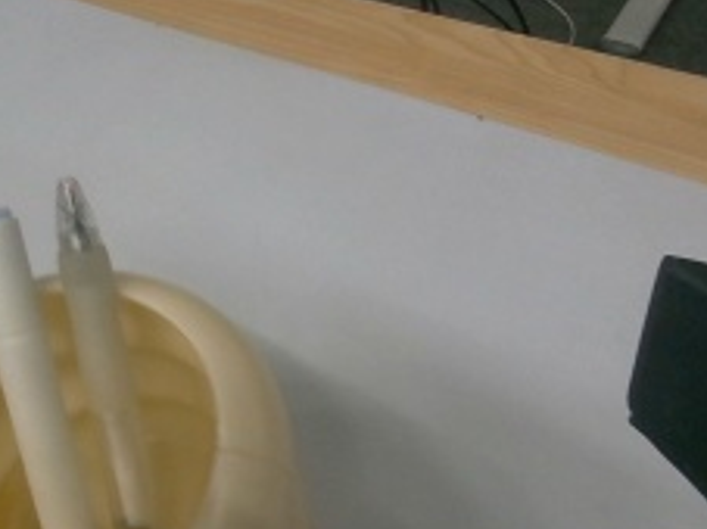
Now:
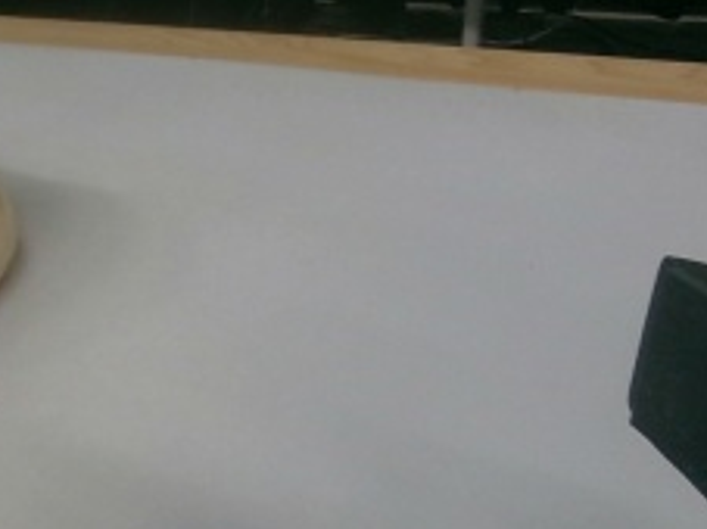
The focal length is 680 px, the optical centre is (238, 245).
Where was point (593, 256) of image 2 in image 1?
out of view
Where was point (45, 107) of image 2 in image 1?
[281, 196]
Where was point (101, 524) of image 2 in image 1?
out of view
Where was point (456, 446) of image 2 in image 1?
out of view
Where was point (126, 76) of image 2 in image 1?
[386, 143]
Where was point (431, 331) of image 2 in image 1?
out of view
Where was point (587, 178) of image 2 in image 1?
out of view
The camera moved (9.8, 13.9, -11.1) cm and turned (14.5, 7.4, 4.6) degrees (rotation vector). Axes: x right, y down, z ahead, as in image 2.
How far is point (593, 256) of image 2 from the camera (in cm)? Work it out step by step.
Match in image 1: out of view, so can't triangulate
Depth ≈ 25.1 cm
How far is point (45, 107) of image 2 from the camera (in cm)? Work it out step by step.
Match in image 1: (281, 196)
Lens distortion: small
Corrected for the turn = (281, 196) rotated by (-14.5, -7.4, -4.6) degrees = (196, 370)
Disparity in y = 370 − 107 = 263 px
Pixels from centre = 370 − 245 = 125 px
Depth = (focal length × move down − pixels from centre × move ahead) / disparity = (680 × 13.9 − 125 × (-11.1)) / 263 = (9452 − (-1387.5)) / 263 = 10839.5 / 263 = 41.2 cm
